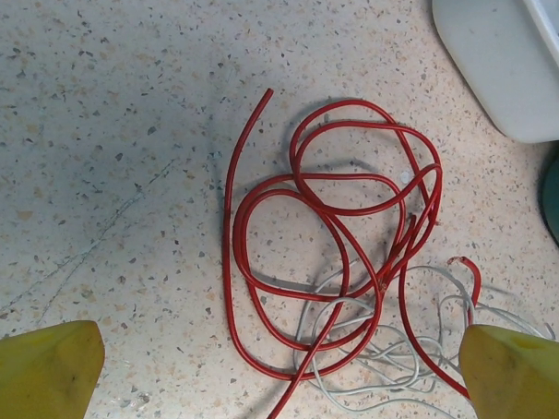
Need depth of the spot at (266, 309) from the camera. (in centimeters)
It's about 17.8 cm away.
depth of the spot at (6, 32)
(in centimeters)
Around 14.3 cm.
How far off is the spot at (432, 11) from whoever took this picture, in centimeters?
24.5 cm.
